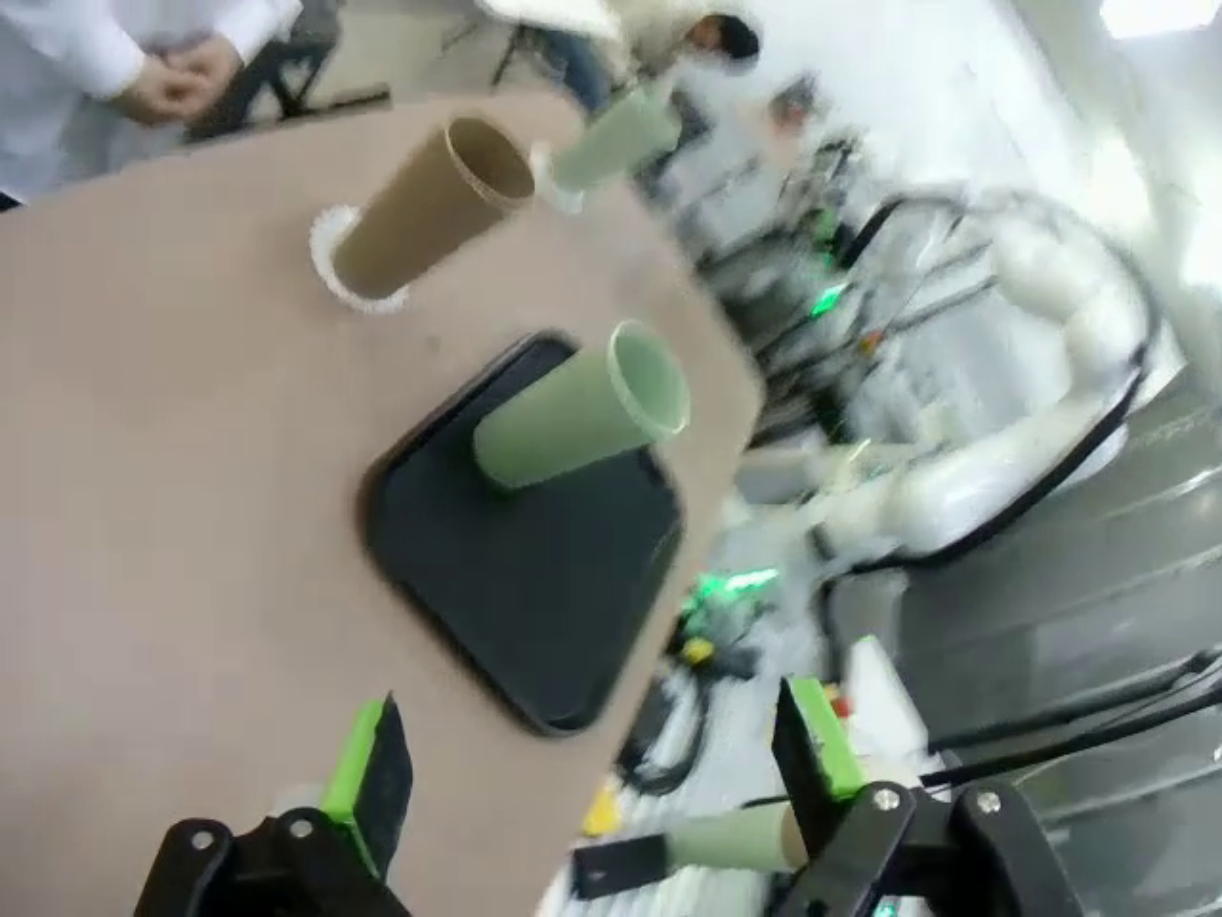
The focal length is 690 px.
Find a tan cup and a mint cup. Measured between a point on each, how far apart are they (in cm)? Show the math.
Tan cup: at (440, 224), depth ≈ 43.9 cm
Mint cup: at (617, 400), depth ≈ 45.3 cm
Gap in the image plane ≈ 16.9 cm
Depth gap = 45.3 - 43.9 = 1.4 cm
Total distance = sqrt(gap in the image plane^2 + depth gap^2) = sqrt(16.9^2 + 1.4^2) = 17.0 cm
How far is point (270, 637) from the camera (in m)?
0.368
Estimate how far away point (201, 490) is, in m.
0.364
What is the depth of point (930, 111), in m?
2.783
